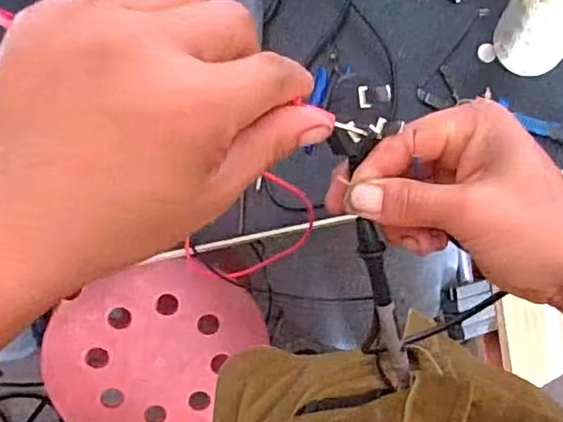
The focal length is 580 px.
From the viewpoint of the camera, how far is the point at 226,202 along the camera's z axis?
212 mm

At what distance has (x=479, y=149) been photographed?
23.5cm

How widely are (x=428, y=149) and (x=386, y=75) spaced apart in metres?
0.41

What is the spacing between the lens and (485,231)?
22.2 cm

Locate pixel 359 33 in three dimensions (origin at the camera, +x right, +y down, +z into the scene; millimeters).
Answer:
(90, -197, 650)

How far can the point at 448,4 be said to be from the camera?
646 millimetres

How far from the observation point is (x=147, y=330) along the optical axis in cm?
85.9

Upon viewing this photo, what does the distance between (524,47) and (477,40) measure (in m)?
0.08

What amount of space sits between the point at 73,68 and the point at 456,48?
53.8 cm

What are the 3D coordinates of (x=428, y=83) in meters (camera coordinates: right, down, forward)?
(0.165, -0.141, 0.632)

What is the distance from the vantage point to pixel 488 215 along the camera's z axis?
220 mm

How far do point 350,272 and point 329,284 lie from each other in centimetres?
3.7

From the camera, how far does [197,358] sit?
2.856ft

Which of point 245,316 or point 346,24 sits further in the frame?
point 245,316

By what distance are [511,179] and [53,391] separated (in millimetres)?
797

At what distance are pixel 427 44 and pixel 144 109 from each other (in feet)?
1.73

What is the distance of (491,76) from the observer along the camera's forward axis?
2.057ft

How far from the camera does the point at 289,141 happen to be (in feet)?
0.73

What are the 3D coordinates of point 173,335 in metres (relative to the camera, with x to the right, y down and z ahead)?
(-0.150, 0.180, 0.865)
